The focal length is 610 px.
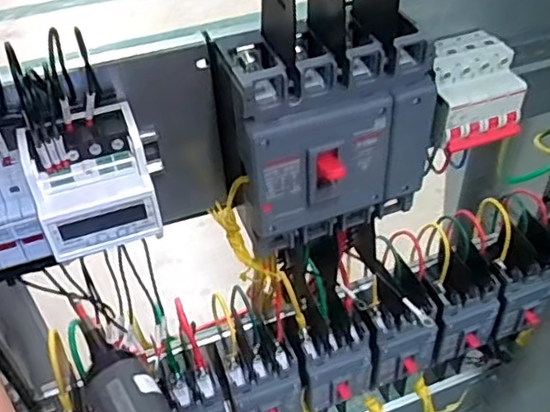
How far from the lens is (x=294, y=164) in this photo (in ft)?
1.40

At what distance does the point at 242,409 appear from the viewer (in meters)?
0.63

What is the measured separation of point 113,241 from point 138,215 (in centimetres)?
2.7

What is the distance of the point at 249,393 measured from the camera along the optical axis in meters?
0.63

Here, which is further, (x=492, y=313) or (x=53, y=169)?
(x=492, y=313)

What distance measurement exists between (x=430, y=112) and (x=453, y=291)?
12.04 inches

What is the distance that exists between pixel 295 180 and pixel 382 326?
0.30 m

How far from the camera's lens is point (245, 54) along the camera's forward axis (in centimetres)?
41.8

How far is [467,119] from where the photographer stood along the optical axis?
1.549 ft

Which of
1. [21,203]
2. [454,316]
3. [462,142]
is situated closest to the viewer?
[21,203]

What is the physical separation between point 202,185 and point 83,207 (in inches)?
5.48

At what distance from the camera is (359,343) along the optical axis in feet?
2.17

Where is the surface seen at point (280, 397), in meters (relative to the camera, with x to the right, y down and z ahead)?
(0.006, 0.203, 0.647)

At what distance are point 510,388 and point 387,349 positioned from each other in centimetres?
43.0

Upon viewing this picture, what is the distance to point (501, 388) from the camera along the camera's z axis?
1002 mm

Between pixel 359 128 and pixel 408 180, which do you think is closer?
pixel 359 128

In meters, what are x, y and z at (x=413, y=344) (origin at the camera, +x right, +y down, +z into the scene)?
(0.155, 0.154, 0.680)

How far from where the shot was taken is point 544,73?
2.149 ft

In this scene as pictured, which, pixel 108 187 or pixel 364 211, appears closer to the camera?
pixel 108 187

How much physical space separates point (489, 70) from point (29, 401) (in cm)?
52.1

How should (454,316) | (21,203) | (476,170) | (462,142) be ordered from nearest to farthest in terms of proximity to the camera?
(21,203), (462,142), (454,316), (476,170)

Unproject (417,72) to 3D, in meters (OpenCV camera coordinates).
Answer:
(0.100, -0.094, 0.426)

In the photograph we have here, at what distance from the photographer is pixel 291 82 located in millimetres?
402
